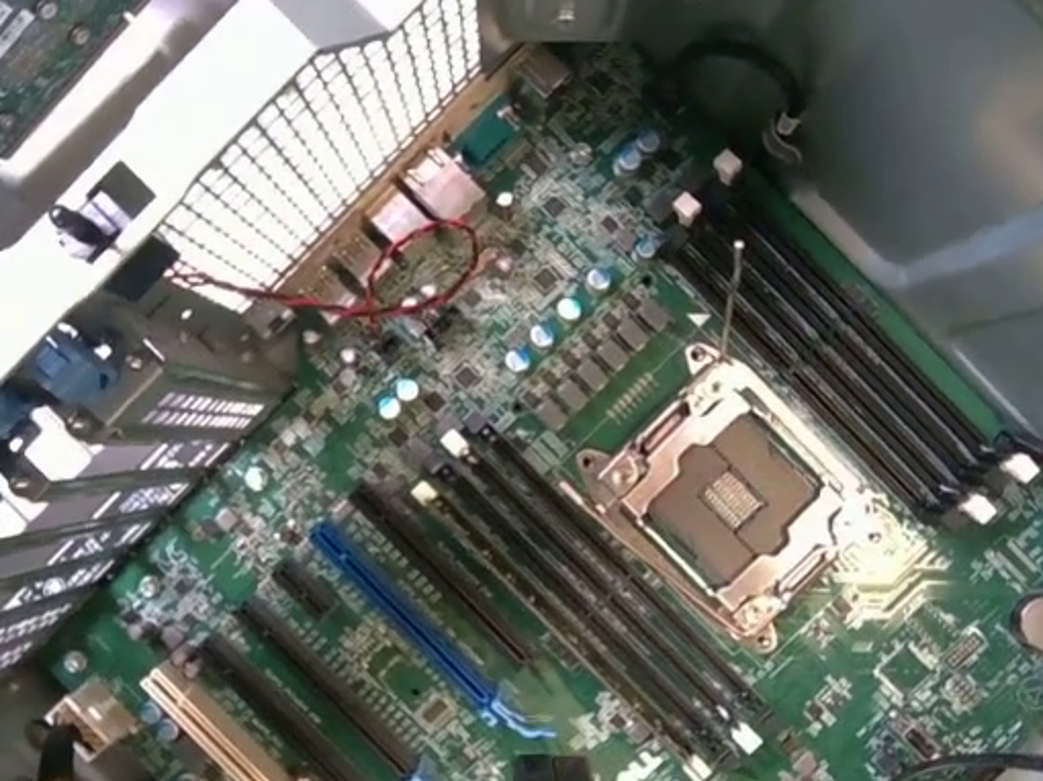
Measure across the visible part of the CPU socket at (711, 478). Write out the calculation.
Physical span ≈ 8.2 cm
Edge pixels: (650, 423), (817, 574)
Span in the image = √((817 − 650)² + (574 − 423)²) = 225 px
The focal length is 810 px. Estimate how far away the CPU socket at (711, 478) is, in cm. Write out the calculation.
Distance = focal length × physical span / span in the image = 810 × 8.2 / 225 = 29.5 cm
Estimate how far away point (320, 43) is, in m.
0.15
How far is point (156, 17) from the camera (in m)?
0.30
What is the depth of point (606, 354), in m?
0.29
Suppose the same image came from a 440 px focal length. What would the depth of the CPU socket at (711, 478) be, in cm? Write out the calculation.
Distance = focal length × physical span / span in the image = 440 × 8.2 / 225 = 16.0 cm
